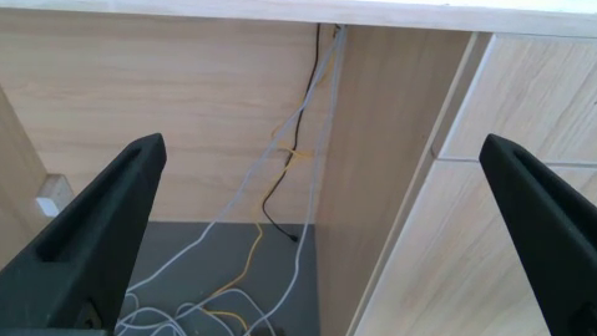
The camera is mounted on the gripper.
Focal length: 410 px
Q1. Does point [353, 286] lie beyond 1000 mm of the camera?
A1. No.

Q2. Is point [309, 176] nearer the camera than point [229, 36] is?
A2. No.

Q3. Which is further off, point [524, 70] or point [185, 93]? Tell me briefly.
A3. Depth comparison of point [524, 70] and point [185, 93]: the farther is point [185, 93].

Q4. How far back from point [358, 200] is point [252, 42] along the optical axis (millimeters)? Tell me briefly.
A4. Depth-wise, point [252, 42] exceeds point [358, 200] by 123 mm.

Q5. So how far is point [353, 286] from point [309, 176] (millimeters)? Tell me briefly.
A5. The vector from point [353, 286] to point [309, 176] has a length of 428 mm.

